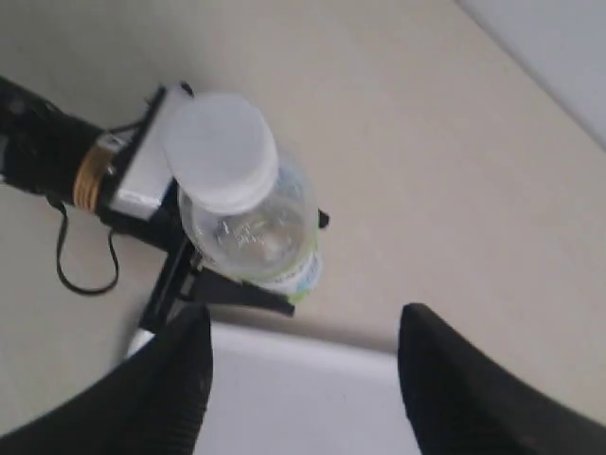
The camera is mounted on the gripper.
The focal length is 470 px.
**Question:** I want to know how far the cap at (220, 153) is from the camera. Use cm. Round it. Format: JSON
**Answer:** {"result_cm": 16}

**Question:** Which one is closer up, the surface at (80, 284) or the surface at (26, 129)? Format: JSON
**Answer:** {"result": "surface at (26, 129)"}

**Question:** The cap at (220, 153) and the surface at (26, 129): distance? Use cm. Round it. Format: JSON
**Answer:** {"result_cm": 20}

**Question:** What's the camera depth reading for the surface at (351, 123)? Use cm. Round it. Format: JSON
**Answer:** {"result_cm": 43}

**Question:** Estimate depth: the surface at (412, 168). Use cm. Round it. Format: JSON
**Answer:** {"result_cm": 41}

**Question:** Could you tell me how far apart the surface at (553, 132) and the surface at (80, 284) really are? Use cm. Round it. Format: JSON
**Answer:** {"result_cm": 43}

